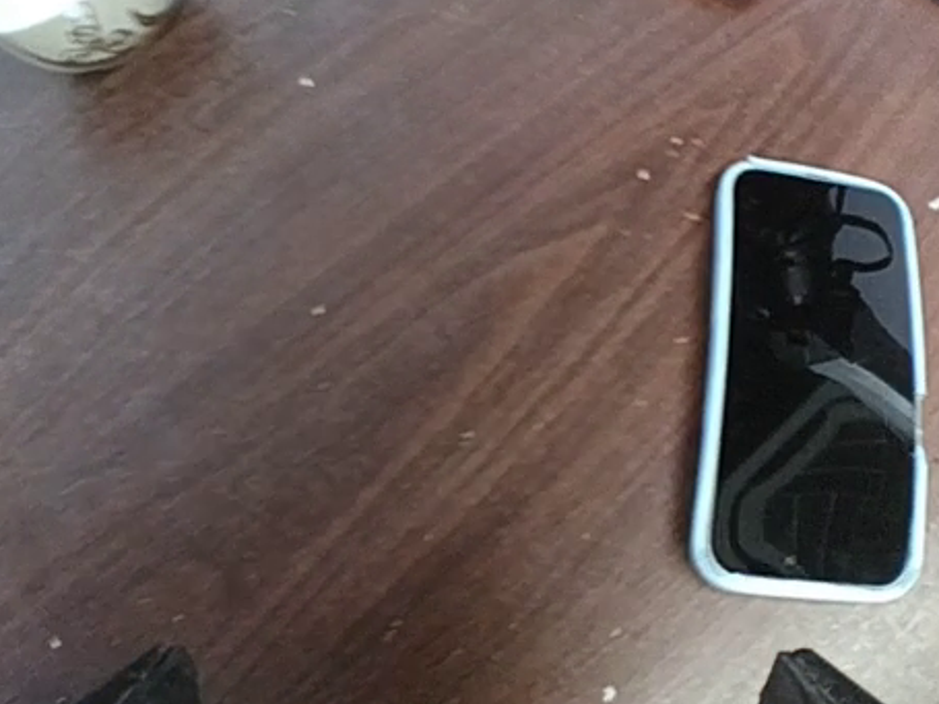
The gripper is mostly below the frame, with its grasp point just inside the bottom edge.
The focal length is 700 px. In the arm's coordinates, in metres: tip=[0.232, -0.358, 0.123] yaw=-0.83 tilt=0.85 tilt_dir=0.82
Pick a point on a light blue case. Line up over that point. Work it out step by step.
Light blue case: pixel (814, 378)
Going straight down, the gripper lands at: (516, 664)
Offset right in the image ≈ 0.098 m
Offset up in the image ≈ 0.083 m
Image right, in the arm's axes = (cos(yaw), sin(yaw)) = (cos(-0.83), sin(-0.83)) = (0.675, -0.738)
Image up, in the arm's axes = (-sin(yaw), cos(yaw)) = (0.738, 0.675)
Move = offset right × image right + offset up × image up = 0.098 × (0.675, -0.738) + 0.083 × (0.738, 0.675) = (0.127, -0.016) m
Target = tip + move = (0.232, -0.358) + (0.127, -0.016) = (0.359, -0.374) m
Length of the move = √(0.127² + (-0.016)²) = 0.128 m
Lined up to begin with (within 0.02 m)? 0.128 ≥ 0.02, so no
